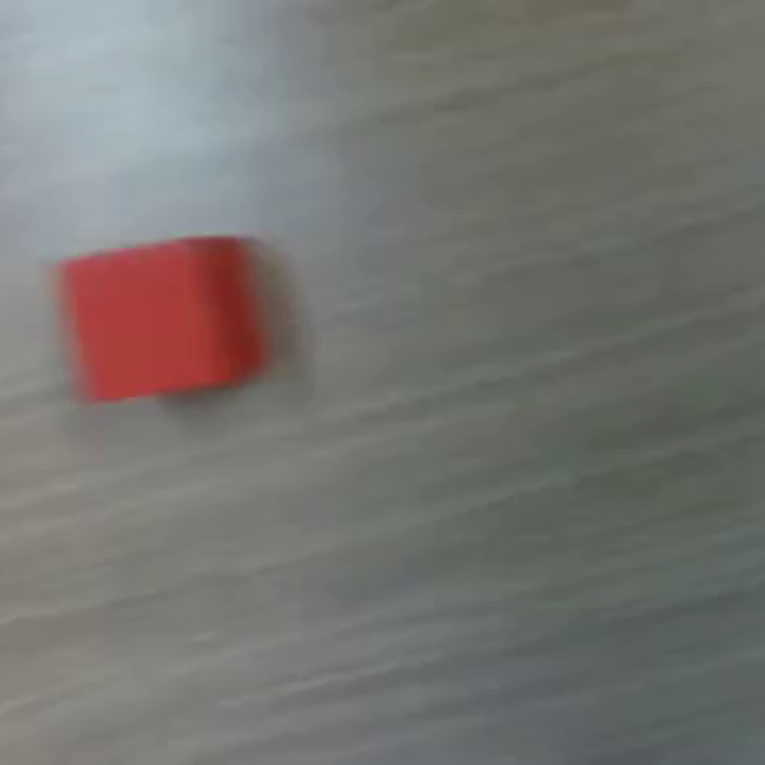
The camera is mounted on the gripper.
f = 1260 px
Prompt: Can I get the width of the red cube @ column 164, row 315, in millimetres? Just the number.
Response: 33

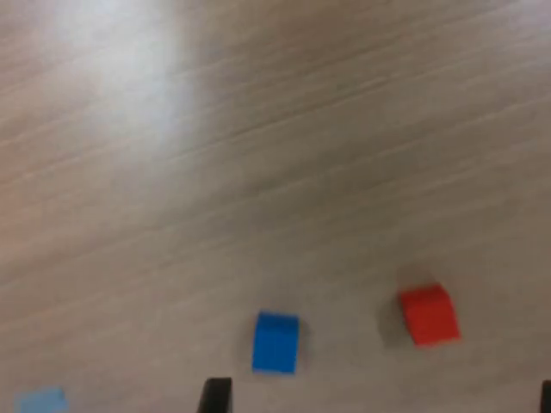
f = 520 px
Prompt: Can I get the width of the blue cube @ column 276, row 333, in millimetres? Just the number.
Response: 26

